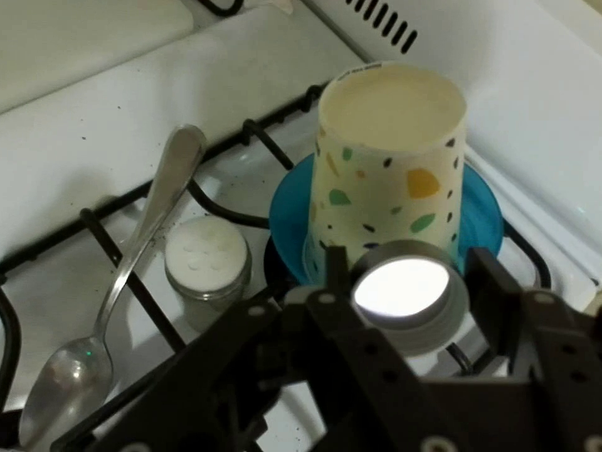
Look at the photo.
> If the upside-down speckled paper cup tows the white-capped shaker behind it, which way is the pair heading in the image, left or right?
right
> Sorting the image centre and the grey tape by x descending, which comes first, the centre or the object?
the object
> Which way, left or right, is the correct direction to pan the camera to centre the white-capped shaker?
left
> In a Cartesian frame with y pointing up over the image, would subtracting the y of the white-capped shaker from the y of the upside-down speckled paper cup give a positive or negative number?
positive
> A card covers exactly one half of the image, left or right. Which half must it be if the grey tape is hidden?
right
